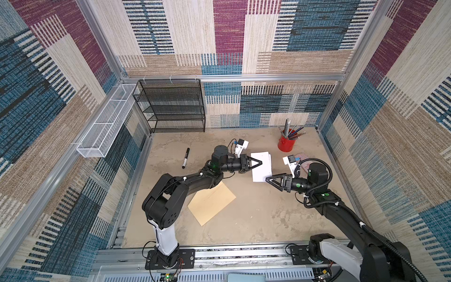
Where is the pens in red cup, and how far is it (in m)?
(290, 133), 1.069 m
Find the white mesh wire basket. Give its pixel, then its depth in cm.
(98, 141), 71.6 cm
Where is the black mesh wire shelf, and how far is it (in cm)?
(167, 103), 110.9 cm
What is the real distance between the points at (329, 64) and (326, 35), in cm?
15.4
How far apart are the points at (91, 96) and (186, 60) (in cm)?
44.7
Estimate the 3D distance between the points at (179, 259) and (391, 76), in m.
1.132
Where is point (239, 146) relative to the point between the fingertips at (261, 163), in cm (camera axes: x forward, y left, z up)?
0.6, 9.7, 7.7
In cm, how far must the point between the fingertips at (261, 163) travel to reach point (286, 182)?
14.0
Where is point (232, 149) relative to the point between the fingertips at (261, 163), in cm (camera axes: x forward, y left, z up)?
2.7, 12.8, 6.1
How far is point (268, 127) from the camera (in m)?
1.264
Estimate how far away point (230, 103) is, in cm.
111.5
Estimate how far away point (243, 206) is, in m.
0.896
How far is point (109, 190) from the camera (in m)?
0.853
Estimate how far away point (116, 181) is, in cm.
89.9
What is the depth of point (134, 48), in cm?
83.8
